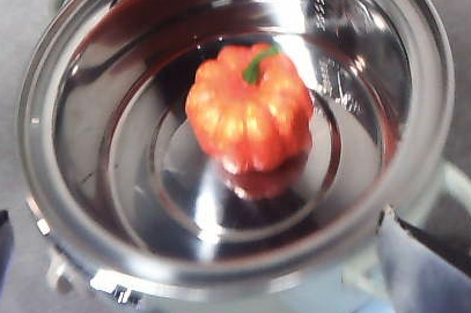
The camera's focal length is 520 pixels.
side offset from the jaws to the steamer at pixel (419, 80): Right: 11 cm.
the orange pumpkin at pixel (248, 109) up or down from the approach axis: Down.
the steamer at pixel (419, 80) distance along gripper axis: 14 cm.
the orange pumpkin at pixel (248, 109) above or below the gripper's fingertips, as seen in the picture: Above.
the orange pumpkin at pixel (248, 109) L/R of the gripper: Right.
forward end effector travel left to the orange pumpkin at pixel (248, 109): 17 cm.
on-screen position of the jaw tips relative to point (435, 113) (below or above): Below.
